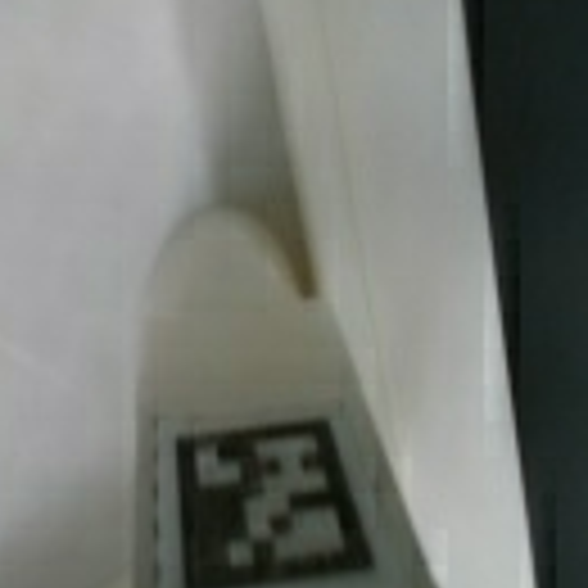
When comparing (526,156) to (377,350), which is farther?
(526,156)

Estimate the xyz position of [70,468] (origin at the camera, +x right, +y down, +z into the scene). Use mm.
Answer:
(-44, 19, 138)

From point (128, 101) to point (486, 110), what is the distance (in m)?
0.069

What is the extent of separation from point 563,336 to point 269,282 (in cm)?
6.8

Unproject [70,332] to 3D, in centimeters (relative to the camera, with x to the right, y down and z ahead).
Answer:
(-4.3, 0.4, 13.3)

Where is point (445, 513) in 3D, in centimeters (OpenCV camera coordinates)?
(2.6, 2.1, 12.4)

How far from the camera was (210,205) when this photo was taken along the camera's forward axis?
0.440 ft

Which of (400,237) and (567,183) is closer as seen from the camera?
(400,237)

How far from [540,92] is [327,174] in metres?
0.057

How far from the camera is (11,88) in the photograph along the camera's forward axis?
0.123 meters

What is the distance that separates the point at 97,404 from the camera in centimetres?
13.7

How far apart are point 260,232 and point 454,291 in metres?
0.036

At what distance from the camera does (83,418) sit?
0.137 metres

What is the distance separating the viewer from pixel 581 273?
0.153 meters

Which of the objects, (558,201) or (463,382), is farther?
(558,201)

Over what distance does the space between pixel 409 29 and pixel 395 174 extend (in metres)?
0.012

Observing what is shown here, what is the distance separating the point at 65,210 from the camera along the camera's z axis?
5.08 inches

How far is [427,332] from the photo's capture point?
0.385ft

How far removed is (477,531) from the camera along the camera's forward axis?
0.126 m

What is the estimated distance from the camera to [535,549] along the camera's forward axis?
0.164 meters
